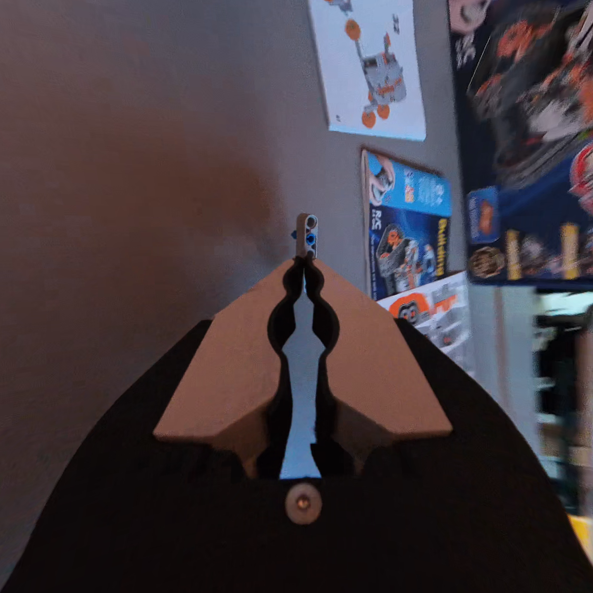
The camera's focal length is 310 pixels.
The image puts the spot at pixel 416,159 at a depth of 258 millimeters.
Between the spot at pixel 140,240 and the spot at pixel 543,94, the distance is 332 millimeters.
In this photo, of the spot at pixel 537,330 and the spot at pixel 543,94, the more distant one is the spot at pixel 537,330.
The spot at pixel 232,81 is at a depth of 149 millimeters.
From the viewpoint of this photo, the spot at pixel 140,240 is 126 millimeters away.
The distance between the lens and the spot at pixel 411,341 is 87 millimeters.
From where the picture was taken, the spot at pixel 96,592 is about 44 millimeters away.
